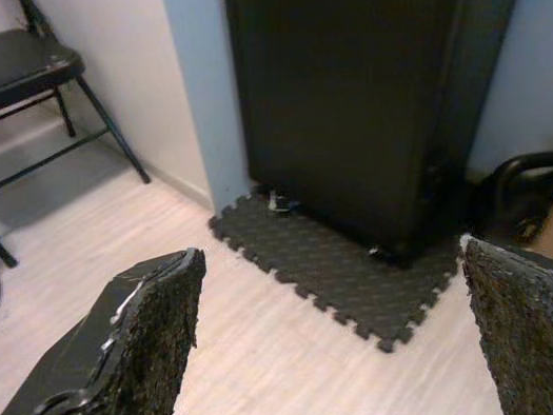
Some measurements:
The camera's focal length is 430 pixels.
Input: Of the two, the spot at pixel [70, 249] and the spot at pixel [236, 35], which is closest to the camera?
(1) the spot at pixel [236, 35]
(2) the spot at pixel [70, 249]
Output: 1
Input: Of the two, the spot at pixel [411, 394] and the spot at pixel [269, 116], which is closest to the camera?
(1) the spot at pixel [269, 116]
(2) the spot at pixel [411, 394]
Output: 2
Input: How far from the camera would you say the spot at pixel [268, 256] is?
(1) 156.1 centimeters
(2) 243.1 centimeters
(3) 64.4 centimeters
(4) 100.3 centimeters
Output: 4
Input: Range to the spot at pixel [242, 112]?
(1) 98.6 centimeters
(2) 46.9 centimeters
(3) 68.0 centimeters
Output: 1
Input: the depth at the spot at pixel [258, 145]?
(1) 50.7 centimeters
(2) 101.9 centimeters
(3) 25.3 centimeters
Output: 2
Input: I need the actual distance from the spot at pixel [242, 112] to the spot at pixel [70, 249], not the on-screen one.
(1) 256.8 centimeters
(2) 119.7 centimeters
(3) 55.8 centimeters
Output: 3
